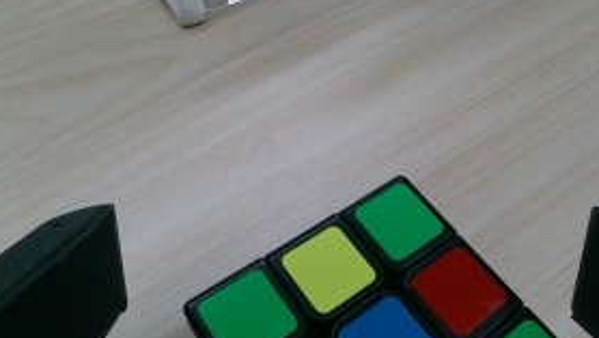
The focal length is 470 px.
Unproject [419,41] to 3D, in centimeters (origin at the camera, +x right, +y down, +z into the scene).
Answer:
(5.5, -5.8, 21.6)

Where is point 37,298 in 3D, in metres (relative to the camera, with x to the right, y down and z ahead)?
(-0.036, 0.018, 0.064)

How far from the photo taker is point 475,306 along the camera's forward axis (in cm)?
9.2

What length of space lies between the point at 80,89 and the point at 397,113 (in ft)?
0.423

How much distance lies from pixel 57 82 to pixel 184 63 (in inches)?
2.03

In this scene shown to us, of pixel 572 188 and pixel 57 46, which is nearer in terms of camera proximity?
pixel 572 188

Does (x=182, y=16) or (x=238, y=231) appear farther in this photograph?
(x=182, y=16)

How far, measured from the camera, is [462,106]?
196 millimetres

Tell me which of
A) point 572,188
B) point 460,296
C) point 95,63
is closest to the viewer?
point 460,296

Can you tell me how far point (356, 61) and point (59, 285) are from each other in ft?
0.542

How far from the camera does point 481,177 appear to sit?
0.576 ft

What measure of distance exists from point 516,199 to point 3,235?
0.180 metres

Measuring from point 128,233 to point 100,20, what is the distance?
4.38 inches

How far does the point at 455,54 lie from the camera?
0.213 m

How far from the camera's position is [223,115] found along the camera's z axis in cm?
18.8

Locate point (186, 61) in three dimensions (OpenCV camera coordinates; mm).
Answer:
(-48, -46, 204)

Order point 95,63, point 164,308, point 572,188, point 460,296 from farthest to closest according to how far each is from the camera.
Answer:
1. point 95,63
2. point 572,188
3. point 164,308
4. point 460,296

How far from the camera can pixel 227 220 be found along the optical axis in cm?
16.1

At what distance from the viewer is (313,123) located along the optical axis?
187mm

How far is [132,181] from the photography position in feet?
0.555

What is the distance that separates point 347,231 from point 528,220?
9.8 centimetres

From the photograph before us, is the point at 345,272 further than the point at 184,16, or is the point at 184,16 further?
the point at 184,16

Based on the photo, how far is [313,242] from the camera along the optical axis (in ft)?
0.322
